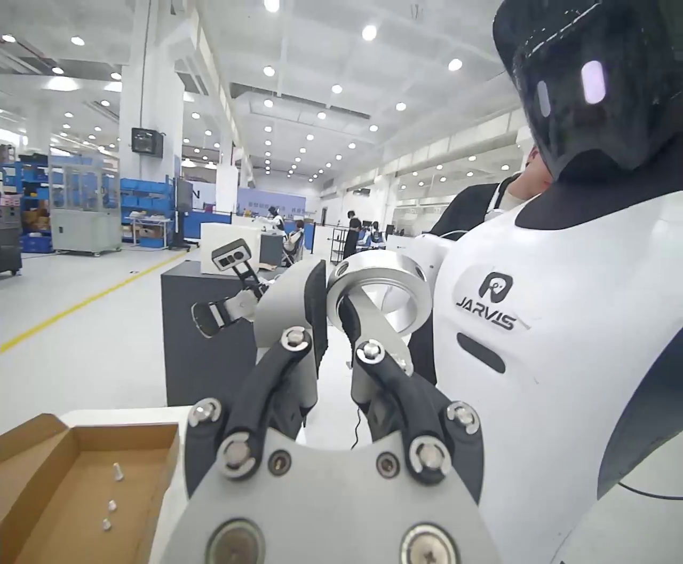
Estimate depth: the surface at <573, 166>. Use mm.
266
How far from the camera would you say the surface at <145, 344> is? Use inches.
87.7
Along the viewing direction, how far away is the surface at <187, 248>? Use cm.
638.2
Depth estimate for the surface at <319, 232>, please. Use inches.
297.2
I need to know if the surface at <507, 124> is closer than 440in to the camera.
Yes
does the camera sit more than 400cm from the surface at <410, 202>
Yes
